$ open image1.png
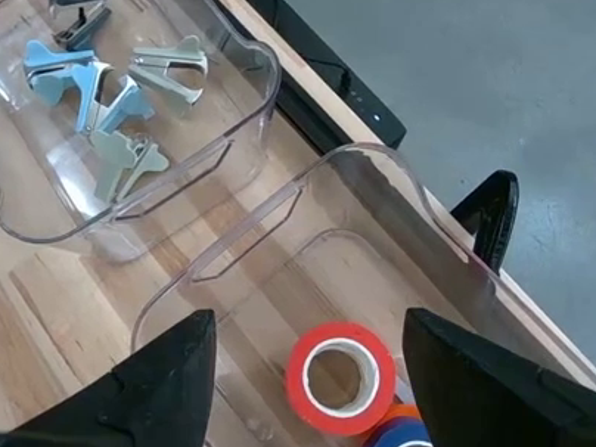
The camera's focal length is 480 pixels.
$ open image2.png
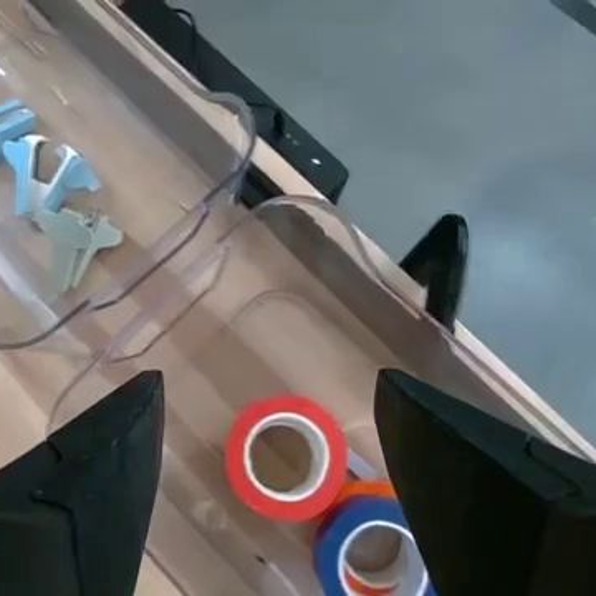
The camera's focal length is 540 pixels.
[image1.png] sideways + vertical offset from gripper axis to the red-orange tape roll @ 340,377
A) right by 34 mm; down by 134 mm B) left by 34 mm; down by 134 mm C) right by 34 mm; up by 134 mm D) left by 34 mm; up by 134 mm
A

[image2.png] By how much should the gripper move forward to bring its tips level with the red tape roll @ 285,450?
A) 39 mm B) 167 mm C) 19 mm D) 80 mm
B

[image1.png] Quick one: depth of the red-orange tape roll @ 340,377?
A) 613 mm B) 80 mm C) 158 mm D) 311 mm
D

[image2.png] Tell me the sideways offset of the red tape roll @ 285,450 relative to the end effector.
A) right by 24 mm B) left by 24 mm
A

